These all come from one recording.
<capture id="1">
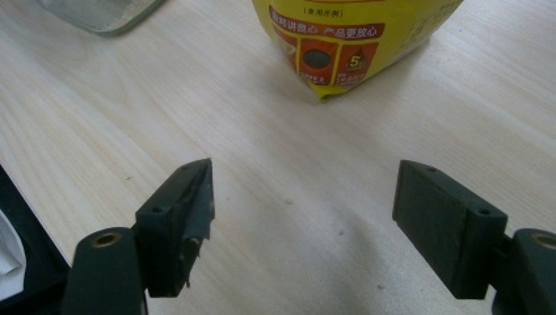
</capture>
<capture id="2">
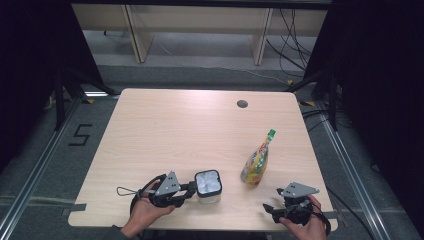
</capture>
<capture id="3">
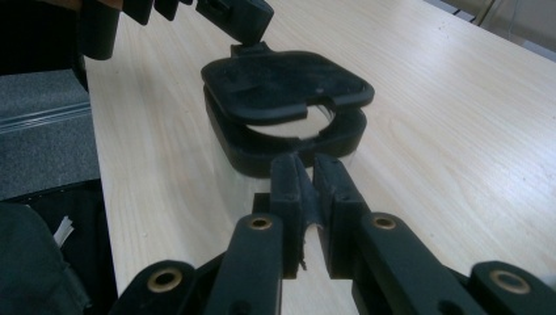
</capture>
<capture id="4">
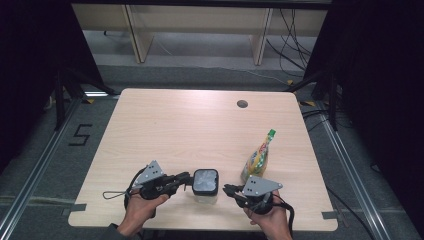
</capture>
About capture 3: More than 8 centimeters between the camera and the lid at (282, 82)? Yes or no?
yes

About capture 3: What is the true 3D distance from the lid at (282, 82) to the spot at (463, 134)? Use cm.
~22.8 centimeters

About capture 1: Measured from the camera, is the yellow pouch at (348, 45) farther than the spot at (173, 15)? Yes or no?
no

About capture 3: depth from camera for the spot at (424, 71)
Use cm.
Around 36.0 centimeters.

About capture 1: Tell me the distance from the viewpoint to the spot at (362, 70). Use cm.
Close to 13.8 centimeters.

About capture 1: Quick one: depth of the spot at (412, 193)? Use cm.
It's roughly 8.9 centimeters from the lens.

